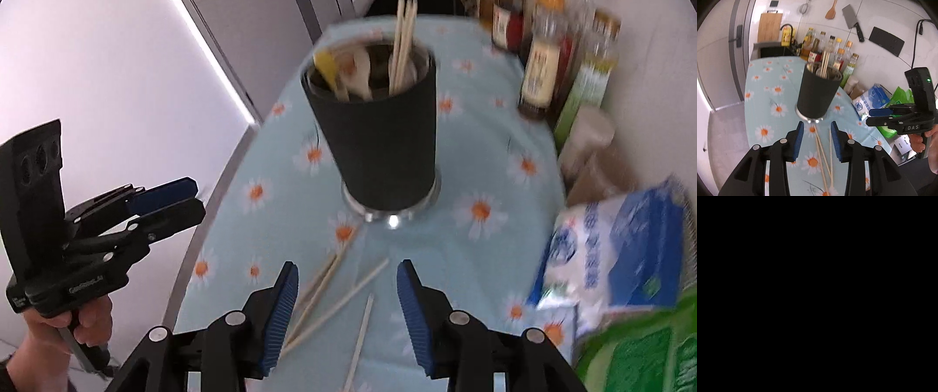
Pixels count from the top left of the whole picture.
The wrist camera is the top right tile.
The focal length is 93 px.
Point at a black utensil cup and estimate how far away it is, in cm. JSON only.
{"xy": [817, 93], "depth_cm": 22.8}
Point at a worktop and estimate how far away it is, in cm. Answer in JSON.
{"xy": [760, 96], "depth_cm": 31.4}
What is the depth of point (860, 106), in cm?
38.8
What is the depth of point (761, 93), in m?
0.327
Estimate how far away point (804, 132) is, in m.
0.269
